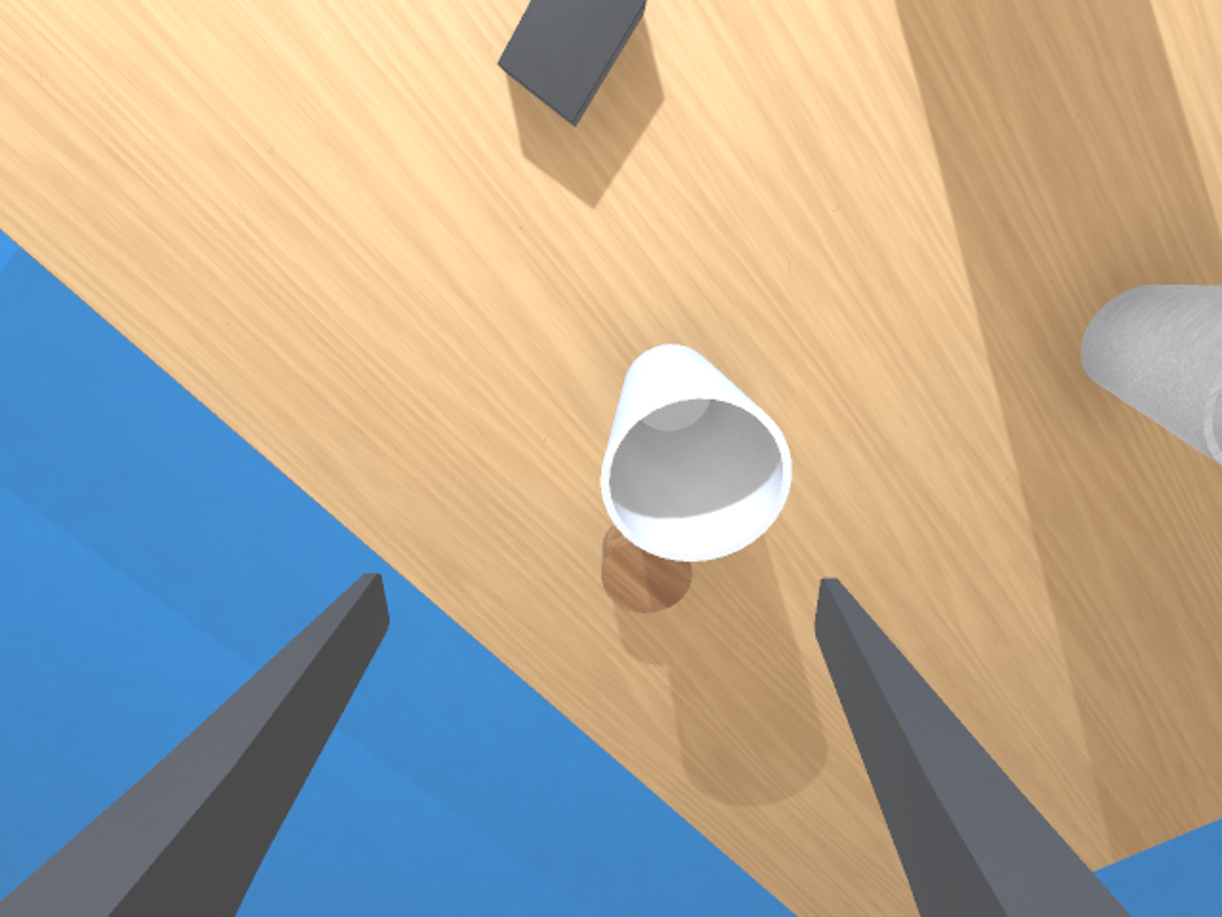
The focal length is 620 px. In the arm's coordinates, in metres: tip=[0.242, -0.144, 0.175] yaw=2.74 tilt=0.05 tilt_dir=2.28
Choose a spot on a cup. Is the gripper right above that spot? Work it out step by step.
Cup: pixel (692, 459)
Going straight down, the gripper lands at: (603, 396)
Error right in the picture ≈ 0.040 m
Error up in the picture ≈ -0.019 m
Picture right, in the arm's axes = (cos(yaw), sin(yaw)) = (cos(2.74), sin(2.74)) = (-0.920, 0.391)
Picture up, in the arm's axes = (-sin(yaw), cos(yaw)) = (-0.391, -0.920)
Move = error right · picture right + error up · picture up = 0.040 · (-0.920, 0.391) + (-0.019) · (-0.391, -0.920) = (-0.029, 0.033) m
Goal = tip + move = (0.242, -0.144) + (-0.029, 0.033) = (0.213, -0.111) m
Length of the move = √((-0.029)² + 0.033²) = 0.044 m
Lined up (within 0.02 m)? 0.044 ≥ 0.02, so no
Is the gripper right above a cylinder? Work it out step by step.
Cylinder: pixel (640, 575)
Going straight down, the gripper lands at: (603, 396)
Error right in the picture ≈ 0.017 m
Error up in the picture ≈ -0.088 m
Picture right, in the arm's axes = (cos(yaw), sin(yaw)) = (cos(2.74), sin(2.74)) = (-0.920, 0.391)
Picture up, in the arm's axes = (-sin(yaw), cos(yaw)) = (-0.391, -0.920)
Move = error right · picture right + error up · picture up = 0.017 · (-0.920, 0.391) + (-0.088) · (-0.391, -0.920) = (0.019, 0.088) m
Goal = tip + move = (0.242, -0.144) + (0.019, 0.088) = (0.261, -0.056) m
Length of the move = √(0.019² + 0.088²) = 0.090 m
Lined up (within 0.02 m)? 0.090 ≥ 0.02, so no
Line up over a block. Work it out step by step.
Block: pixel (569, 50)
Going straight down, the gripper lands at: (603, 396)
Error right in the picture ≈ -0.009 m
Error up in the picture ≈ 0.141 m
Picture right, in the arm's axes = (cos(yaw), sin(yaw)) = (cos(2.74), sin(2.74)) = (-0.920, 0.391)
Picture up, in the arm's axes = (-sin(yaw), cos(yaw)) = (-0.391, -0.920)
Move = error right · picture right + error up · picture up = -0.009 · (-0.920, 0.391) + 0.141 · (-0.391, -0.920) = (-0.047, -0.133) m
Goal = tip + move = (0.242, -0.144) + (-0.047, -0.133) = (0.195, -0.277) m
Length of the move = √((-0.047)² + (-0.133)²) = 0.141 m
Lined up already (within 0.02 m)? 0.141 ≥ 0.02, so no
